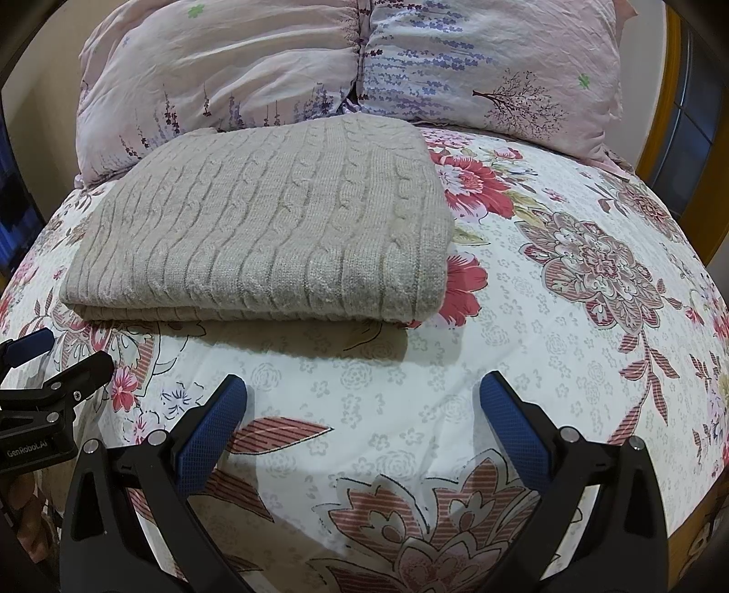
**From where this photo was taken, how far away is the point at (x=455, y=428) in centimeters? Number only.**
10.1

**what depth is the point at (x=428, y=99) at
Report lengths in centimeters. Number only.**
28.8

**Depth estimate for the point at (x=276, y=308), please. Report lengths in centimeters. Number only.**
10.1

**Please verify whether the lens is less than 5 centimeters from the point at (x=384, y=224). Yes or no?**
No

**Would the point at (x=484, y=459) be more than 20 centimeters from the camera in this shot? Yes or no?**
No

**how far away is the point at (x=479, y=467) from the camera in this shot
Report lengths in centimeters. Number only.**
8.9

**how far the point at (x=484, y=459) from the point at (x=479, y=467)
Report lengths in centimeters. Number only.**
0.4

